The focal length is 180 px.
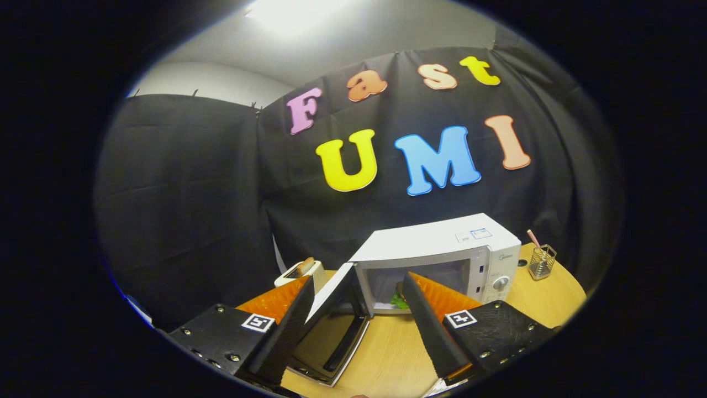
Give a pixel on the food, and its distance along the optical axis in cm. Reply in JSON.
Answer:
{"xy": [399, 299], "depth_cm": 44.9}

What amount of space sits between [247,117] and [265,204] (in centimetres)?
76.2

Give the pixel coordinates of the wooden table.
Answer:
(397, 354)

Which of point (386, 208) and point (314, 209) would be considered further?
point (314, 209)

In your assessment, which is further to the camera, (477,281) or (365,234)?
(365,234)

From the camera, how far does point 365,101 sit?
811 millimetres

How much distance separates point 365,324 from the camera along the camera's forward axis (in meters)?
0.412

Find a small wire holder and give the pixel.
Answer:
(542,261)

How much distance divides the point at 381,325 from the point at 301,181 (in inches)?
35.09

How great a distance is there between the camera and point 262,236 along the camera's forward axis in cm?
99.0

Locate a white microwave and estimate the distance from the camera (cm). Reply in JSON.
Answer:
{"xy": [442, 260], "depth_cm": 34.3}

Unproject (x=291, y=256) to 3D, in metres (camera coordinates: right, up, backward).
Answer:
(-0.424, -0.367, -1.062)

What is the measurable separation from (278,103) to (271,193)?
766 mm

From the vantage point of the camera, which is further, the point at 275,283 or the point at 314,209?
the point at 314,209

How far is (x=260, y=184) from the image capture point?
1.054 m

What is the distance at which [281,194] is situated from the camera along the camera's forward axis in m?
1.034

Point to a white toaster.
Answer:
(303, 272)

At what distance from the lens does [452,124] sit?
666mm

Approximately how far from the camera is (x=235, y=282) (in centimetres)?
72.7

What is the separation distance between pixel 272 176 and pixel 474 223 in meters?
1.094

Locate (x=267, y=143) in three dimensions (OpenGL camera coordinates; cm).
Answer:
(-61.1, 48.4, -104.4)

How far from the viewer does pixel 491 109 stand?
1.845 ft
